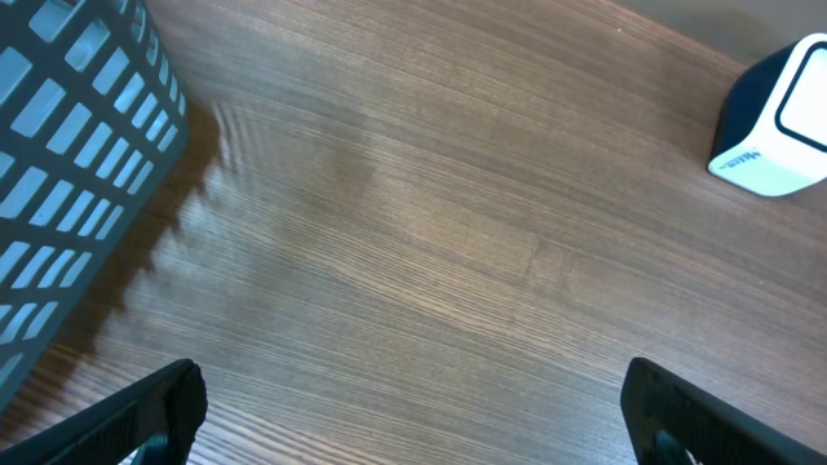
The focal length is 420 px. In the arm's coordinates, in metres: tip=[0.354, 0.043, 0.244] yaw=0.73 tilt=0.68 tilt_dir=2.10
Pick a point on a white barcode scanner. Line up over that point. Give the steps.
White barcode scanner: pixel (770, 140)
Where the gripper would land: (363, 337)
Offset right in the picture ≈ 0.352 m
Offset up in the picture ≈ 0.173 m
Picture right, in the arm's axes = (cos(yaw), sin(yaw)) = (cos(0.73), sin(0.73)) = (0.745, 0.667)
Picture up, in the arm's axes = (-sin(yaw), cos(yaw)) = (-0.667, 0.745)
Move = offset right * picture right + offset up * picture up = 0.352 * (0.745, 0.667) + 0.173 * (-0.667, 0.745) = (0.147, 0.364) m
Goal = tip + move = (0.354, 0.043) + (0.147, 0.364) = (0.501, 0.407) m
Length of the move = sqrt(0.147^2 + 0.364^2) = 0.393 m
Lined up before the move (within 0.02 m)? 0.393 >= 0.02, so no
